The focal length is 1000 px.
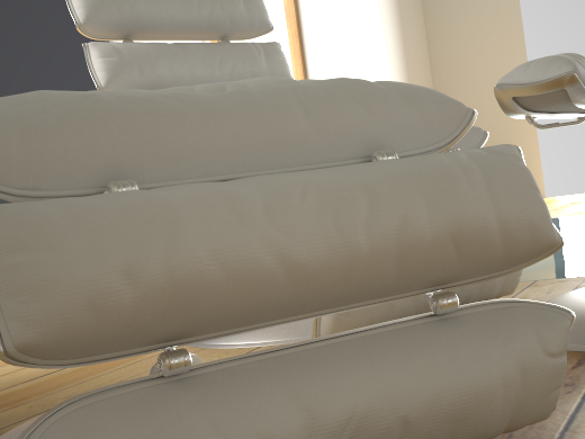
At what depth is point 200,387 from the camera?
2.68 ft

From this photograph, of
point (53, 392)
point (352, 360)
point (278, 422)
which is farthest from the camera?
point (53, 392)

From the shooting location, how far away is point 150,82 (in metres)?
2.24

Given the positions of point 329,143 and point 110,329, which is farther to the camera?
point 329,143

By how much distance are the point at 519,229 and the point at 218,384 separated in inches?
13.1

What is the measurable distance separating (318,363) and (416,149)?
291 mm

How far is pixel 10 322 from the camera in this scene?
733 millimetres

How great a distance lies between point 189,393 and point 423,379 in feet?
0.71

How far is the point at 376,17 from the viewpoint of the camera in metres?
6.56

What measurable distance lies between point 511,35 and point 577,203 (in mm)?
1925

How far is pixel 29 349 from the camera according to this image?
73cm

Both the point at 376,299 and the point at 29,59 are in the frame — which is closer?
the point at 376,299

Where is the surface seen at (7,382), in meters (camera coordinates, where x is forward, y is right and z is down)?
(1.89, -0.53, 0.30)

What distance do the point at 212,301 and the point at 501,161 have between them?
346 millimetres

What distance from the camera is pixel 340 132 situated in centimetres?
100

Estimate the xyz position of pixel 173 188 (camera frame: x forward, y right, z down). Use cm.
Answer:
(82, -10, -3)

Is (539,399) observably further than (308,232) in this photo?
Yes

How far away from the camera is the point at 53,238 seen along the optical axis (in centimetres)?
75

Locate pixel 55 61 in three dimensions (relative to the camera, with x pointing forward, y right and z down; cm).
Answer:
(370, -87, -58)

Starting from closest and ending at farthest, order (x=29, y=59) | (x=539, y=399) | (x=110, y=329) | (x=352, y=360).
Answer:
1. (x=110, y=329)
2. (x=352, y=360)
3. (x=539, y=399)
4. (x=29, y=59)

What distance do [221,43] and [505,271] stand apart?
60.4 inches

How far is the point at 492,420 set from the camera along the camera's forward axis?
930 mm

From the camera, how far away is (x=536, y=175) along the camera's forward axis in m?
7.30
